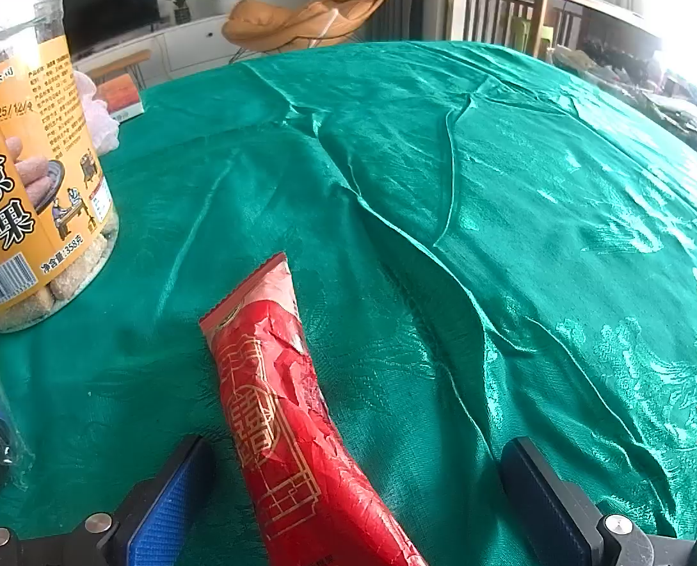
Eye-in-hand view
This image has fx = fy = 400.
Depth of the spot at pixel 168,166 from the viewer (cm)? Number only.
23.1
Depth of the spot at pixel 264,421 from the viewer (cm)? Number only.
8.7
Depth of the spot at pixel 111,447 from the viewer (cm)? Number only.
10.4
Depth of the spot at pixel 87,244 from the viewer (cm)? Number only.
15.3
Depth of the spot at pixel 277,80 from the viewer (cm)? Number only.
34.9
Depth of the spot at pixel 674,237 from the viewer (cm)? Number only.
18.1
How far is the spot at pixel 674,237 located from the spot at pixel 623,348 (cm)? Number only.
12.2
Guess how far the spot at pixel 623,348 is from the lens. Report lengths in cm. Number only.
12.5
